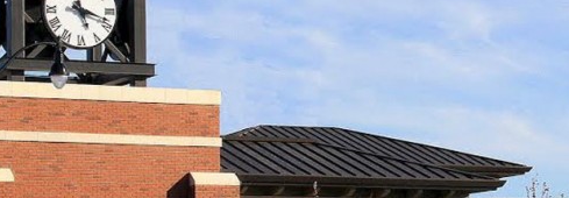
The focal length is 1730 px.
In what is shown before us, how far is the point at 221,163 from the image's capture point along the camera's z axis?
129ft

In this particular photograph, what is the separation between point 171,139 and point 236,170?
2.35 m

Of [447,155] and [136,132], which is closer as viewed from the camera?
[136,132]

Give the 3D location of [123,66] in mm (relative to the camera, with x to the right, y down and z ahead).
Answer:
(-3409, -680, 37115)

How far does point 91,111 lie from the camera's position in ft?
119

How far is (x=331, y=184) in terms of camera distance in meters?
39.5

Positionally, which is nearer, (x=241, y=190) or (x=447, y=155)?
(x=241, y=190)

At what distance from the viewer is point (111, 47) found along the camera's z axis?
37.3m

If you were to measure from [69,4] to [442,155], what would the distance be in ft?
45.6

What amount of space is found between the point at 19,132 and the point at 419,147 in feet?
50.5

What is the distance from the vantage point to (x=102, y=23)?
122 feet

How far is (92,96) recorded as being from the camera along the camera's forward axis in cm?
3618

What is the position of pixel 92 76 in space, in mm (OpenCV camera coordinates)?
(-4177, -494, 38068)

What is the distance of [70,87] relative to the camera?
118ft

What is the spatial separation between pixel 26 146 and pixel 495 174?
15.8m

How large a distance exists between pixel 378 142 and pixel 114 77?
12.0 meters

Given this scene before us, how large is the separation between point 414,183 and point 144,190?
7.16 meters

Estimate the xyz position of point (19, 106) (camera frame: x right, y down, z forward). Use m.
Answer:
(-5.36, 0.15, 35.41)

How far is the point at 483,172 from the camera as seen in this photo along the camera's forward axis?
46.3 metres

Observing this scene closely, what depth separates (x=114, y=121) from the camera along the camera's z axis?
3637 cm
